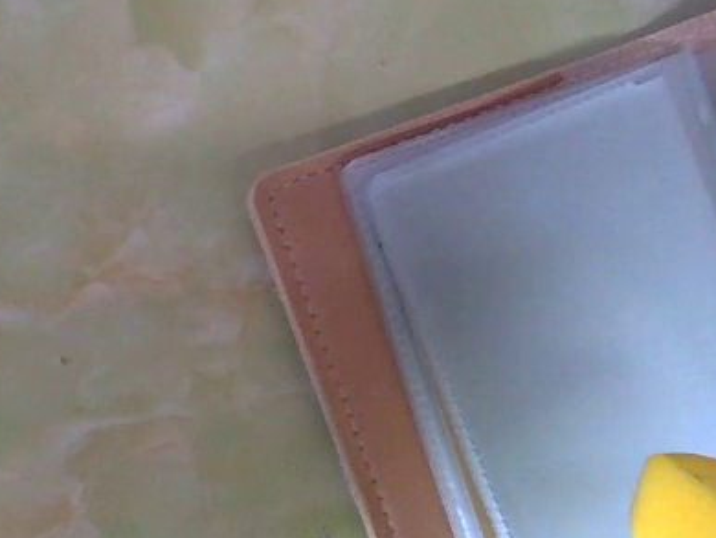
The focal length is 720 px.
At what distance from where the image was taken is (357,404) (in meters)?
0.127

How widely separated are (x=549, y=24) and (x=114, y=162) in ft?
0.267

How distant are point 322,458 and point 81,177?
6.3 centimetres

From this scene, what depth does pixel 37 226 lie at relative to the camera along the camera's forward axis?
0.376ft

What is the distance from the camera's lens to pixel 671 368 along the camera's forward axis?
135 mm

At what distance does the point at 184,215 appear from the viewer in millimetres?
120

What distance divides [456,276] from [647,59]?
0.054 meters

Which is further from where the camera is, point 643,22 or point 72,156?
point 643,22

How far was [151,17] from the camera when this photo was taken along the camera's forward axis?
0.384 feet

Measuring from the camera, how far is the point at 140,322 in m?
0.119

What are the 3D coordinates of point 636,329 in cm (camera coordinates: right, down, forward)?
(4.8, 1.0, 13.2)

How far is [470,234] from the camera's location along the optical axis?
0.126 meters

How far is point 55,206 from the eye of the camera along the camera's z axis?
11.5 centimetres

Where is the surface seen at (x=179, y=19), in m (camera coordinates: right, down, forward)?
(-0.030, -0.043, 0.118)

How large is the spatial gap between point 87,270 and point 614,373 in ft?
0.304

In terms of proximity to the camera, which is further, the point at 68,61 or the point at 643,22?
the point at 643,22

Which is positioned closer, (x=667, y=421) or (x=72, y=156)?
(x=72, y=156)

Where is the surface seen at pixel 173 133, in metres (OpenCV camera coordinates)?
(-0.031, -0.023, 0.119)

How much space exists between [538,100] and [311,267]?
50mm

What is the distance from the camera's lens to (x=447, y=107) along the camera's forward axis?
129mm
